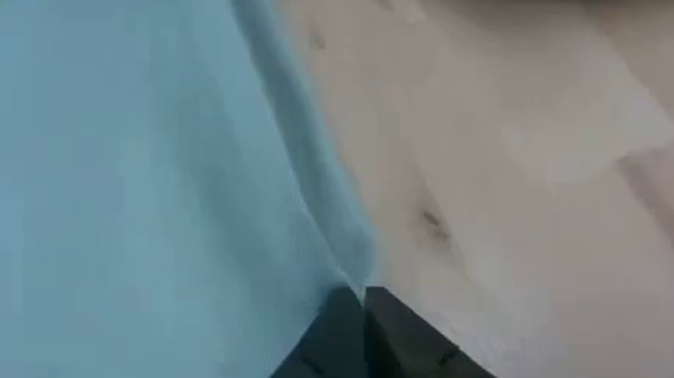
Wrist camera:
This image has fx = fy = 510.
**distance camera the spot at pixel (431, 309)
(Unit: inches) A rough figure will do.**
That's 5 inches.

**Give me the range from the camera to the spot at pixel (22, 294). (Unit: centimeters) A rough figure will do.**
It's about 14 centimeters away.

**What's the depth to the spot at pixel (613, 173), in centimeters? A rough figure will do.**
The depth is 14 centimeters.

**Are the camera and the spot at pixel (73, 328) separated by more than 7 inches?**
nope

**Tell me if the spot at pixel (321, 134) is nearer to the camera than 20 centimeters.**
yep

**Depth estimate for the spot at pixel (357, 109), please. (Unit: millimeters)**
The depth is 158 millimeters.

